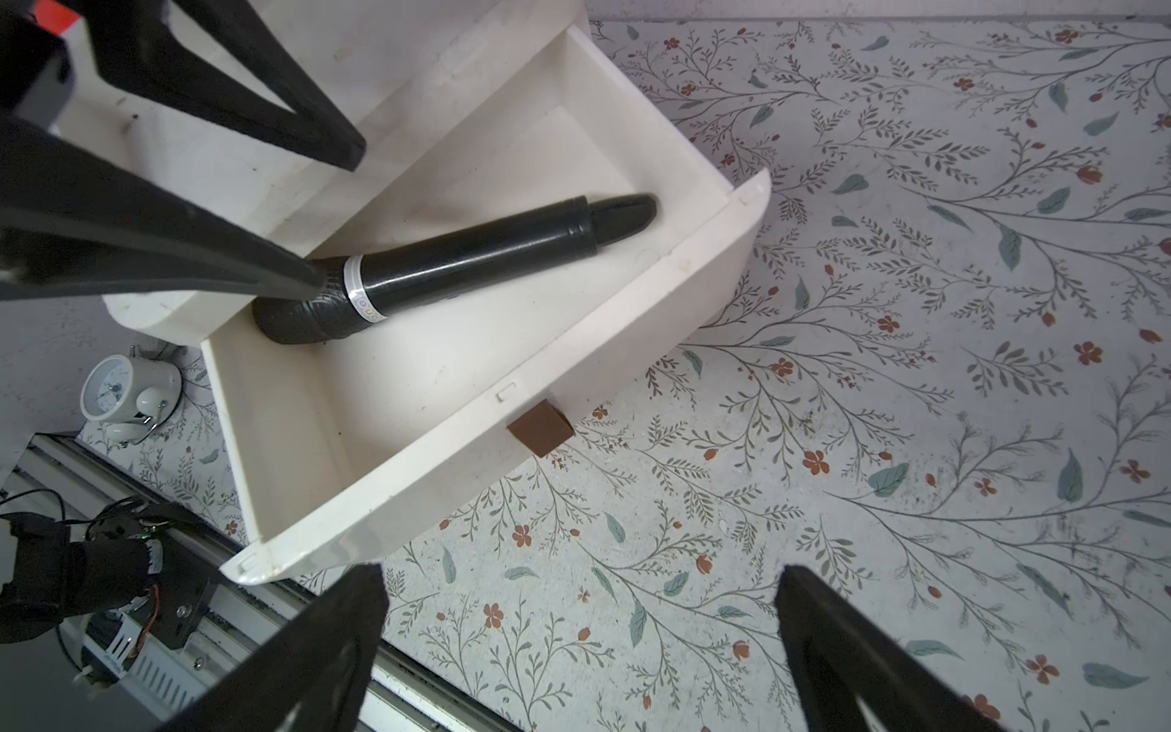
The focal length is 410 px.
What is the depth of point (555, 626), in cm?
33.5
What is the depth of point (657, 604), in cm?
32.2
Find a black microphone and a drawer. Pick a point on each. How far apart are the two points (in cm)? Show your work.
Black microphone: pixel (421, 272), depth ≈ 22.9 cm
Drawer: pixel (368, 435), depth ≈ 24.1 cm
Offset across the image ≈ 9.4 cm
Depth offset = 24.1 − 22.9 = 1.2 cm
Distance = √(offset across the image² + depth offset²) = √(9.4² + 1.2²) = 9.5 cm
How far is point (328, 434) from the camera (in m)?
0.24
